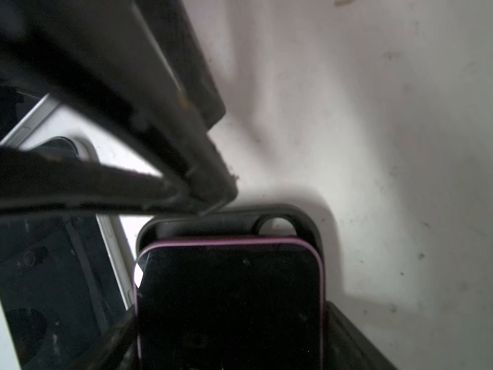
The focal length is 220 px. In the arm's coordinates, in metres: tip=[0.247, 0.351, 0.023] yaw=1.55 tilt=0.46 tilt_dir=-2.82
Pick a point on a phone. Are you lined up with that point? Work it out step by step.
Phone: at (231, 295)
Going straight down, the gripper lands at: (231, 312)
Error right in the picture ~ 0.002 m
Error up in the picture ~ 0.012 m
Picture right, in the arm's axes = (cos(yaw), sin(yaw)) = (cos(1.55), sin(1.55)) = (0.021, 1.000)
Picture up, in the arm's axes = (-sin(yaw), cos(yaw)) = (-1.000, 0.021)
Move = error right * picture right + error up * picture up = 0.002 * (0.021, 1.000) + 0.012 * (-1.000, 0.021) = (-0.012, 0.002) m
Goal = tip + move = (0.247, 0.351) + (-0.012, 0.002) = (0.235, 0.353) m
Distance to move = sqrt((-0.012)**2 + 0.002**2) = 0.012 m
Lined up (within 0.02 m)? 0.012 < 0.02, so yes
